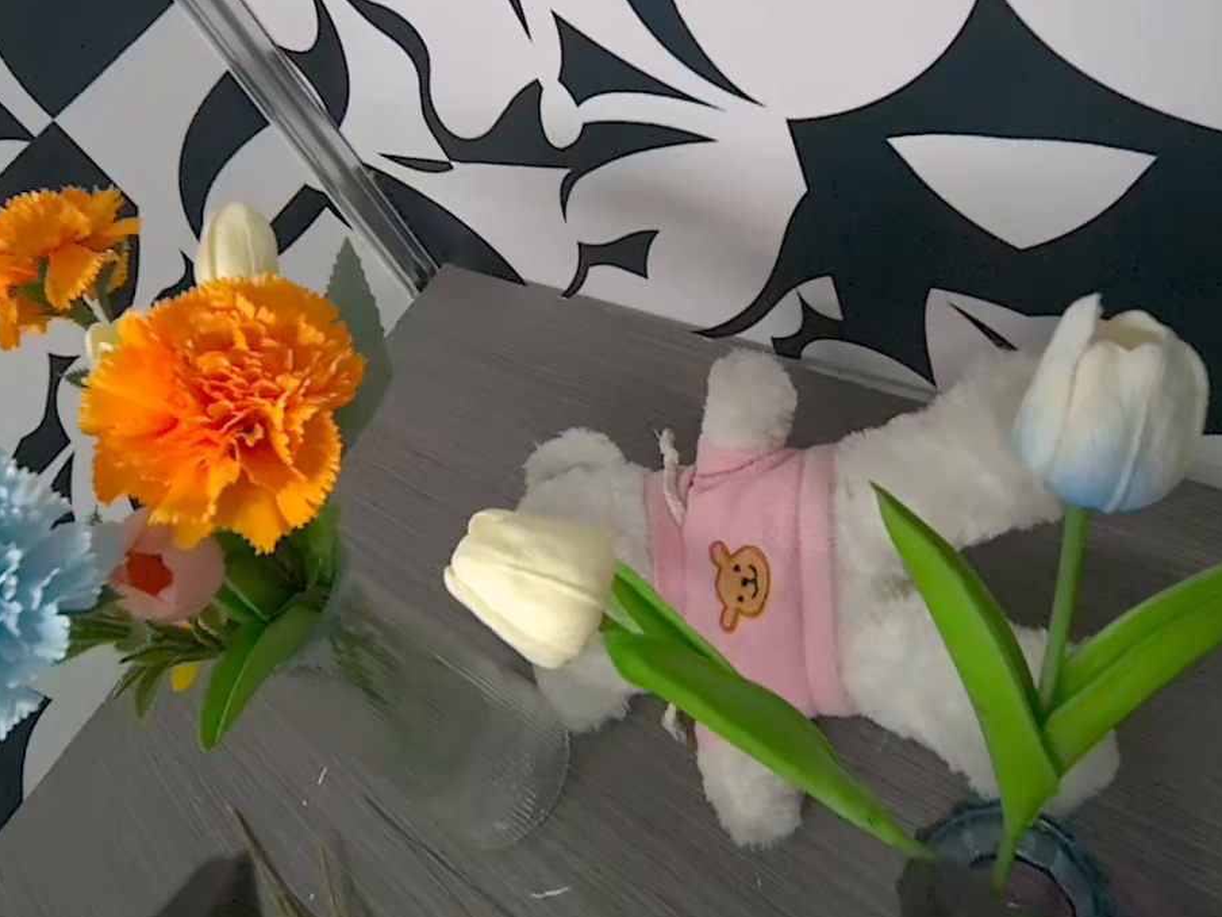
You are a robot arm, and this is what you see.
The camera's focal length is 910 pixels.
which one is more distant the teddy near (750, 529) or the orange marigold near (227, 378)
teddy
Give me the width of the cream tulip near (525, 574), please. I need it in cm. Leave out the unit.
4.2
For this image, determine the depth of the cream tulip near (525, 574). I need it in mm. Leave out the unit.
232
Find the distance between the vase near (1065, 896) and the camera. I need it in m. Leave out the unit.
0.266
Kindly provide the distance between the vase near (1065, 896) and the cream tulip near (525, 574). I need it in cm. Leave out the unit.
18.5
